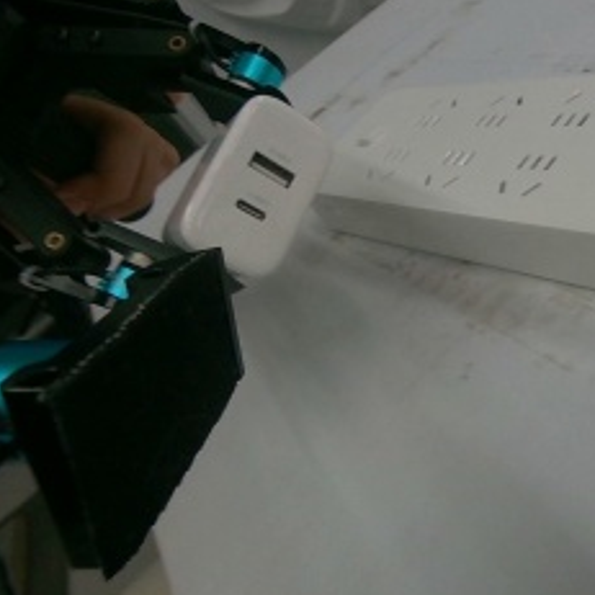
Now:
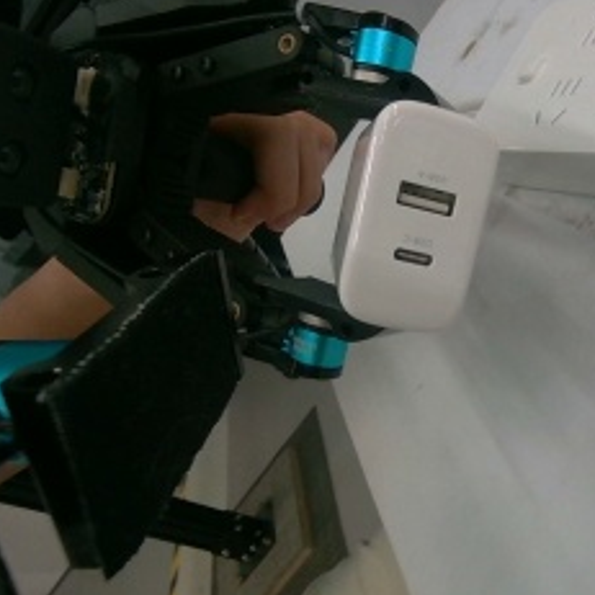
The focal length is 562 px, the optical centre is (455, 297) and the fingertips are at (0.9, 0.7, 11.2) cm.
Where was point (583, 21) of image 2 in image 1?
[417, 109]
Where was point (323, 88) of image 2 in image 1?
[200, 83]
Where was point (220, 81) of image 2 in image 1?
[102, 54]
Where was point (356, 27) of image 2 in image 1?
[238, 50]
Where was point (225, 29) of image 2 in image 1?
[119, 18]
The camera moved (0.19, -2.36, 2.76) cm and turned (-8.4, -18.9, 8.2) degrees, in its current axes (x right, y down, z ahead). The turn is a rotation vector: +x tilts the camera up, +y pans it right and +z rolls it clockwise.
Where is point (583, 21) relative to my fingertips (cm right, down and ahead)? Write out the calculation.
Same point in image 1: (417, 109)
Lens distortion: small
Corrected for the turn = (417, 109) rotated by (8.4, 18.9, -8.2) degrees = (573, -1)
Shift in y = -1 - 21 = -22 px
Pixels from centre = -1 - 297 = -298 px
Depth = (focal length · move down - pixels from centre · move ahead) / shift = (562 · (-2.36) - (-298) · 2.76) / (-22) = (-1326.32 - (-822.48)) / (-22) = -503.84 / (-22) = 22.9 cm
Right of the camera = (x - centre x) · depth / focal length = (583 - 455) · 22.9 / 562 = 5.2 cm
Down from the camera = (y - centre y) · depth / focal length = (21 - 297) · 22.9 / 562 = -11.2 cm
Offset = (right, down, depth) - fingertips = (5.2, -11.2, 22.9) - (0.9, 0.7, 11.2) = (4.3, -11.9, 11.7) cm
Would closing now pinch that exact spot? no
